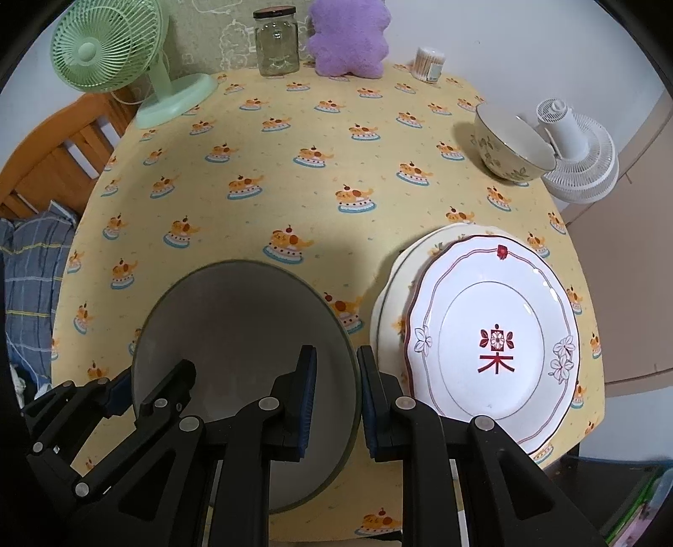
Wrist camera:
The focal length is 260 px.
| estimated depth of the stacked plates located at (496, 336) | 0.18 metres. |
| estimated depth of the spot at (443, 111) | 0.32 metres. |
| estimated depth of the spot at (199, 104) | 0.31 metres. |
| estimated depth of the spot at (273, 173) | 0.25 metres. |
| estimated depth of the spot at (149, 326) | 0.12 metres. |
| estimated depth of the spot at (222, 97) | 0.31 metres. |
